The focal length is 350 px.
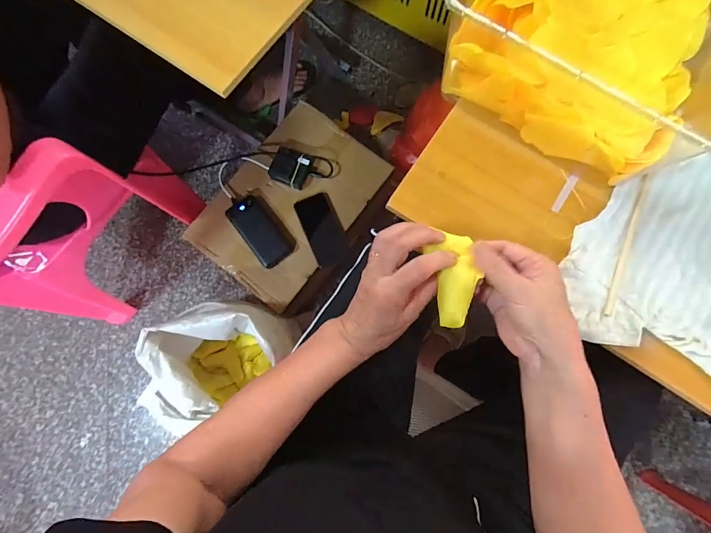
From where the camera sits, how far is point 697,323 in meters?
0.415

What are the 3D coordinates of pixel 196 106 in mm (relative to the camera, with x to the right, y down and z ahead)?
(-443, -446, 975)

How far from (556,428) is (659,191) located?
351 mm

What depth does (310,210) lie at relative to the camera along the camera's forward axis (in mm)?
779

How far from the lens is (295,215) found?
777mm

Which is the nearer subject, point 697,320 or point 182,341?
point 697,320

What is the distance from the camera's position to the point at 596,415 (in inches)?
11.26

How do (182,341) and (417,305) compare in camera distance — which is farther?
(182,341)

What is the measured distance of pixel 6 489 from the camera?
0.813 m

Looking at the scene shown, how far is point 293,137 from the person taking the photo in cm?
80.7

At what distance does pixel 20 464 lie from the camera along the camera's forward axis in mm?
827

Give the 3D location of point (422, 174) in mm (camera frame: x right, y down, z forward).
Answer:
(87, -118, 451)

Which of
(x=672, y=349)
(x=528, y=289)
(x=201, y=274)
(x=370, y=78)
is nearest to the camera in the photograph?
(x=528, y=289)

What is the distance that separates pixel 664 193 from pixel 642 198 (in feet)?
0.093

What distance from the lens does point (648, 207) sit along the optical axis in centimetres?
44.4

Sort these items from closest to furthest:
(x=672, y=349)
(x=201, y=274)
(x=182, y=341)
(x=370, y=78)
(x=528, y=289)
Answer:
(x=528, y=289) < (x=672, y=349) < (x=182, y=341) < (x=201, y=274) < (x=370, y=78)

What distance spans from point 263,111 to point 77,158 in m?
0.630

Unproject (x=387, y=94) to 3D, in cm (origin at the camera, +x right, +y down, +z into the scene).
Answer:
(9.6, -51.5, 104.3)

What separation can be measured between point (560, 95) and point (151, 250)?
3.173 feet

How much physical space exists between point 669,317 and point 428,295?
1.034 feet

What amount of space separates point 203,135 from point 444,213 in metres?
0.843

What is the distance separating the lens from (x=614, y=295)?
1.387 feet
